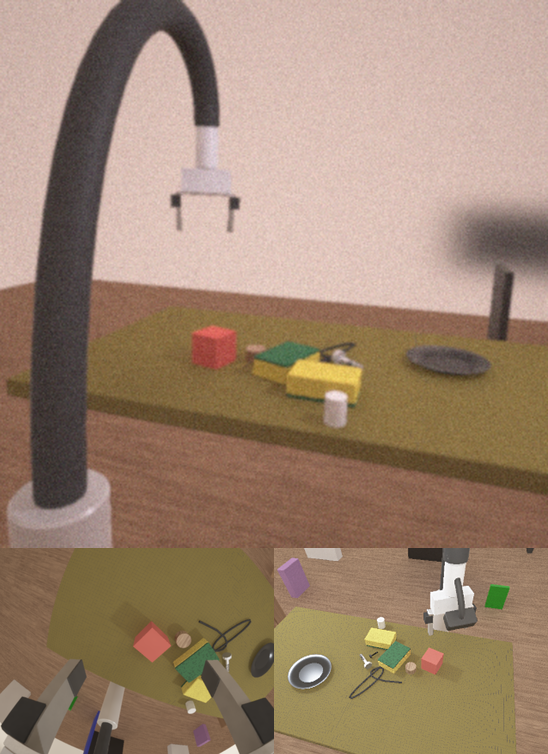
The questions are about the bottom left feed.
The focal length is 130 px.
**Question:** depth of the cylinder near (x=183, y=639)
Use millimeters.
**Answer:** Around 301mm.

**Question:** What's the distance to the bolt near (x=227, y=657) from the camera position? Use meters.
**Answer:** Around 0.312m.

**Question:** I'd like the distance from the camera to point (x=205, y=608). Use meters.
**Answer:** Around 0.284m.

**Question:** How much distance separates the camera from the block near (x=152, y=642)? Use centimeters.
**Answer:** Around 27.3cm.

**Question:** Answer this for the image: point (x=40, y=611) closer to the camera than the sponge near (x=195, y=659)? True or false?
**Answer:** False.

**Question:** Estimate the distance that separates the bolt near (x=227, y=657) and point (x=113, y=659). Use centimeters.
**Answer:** Around 32.8cm.

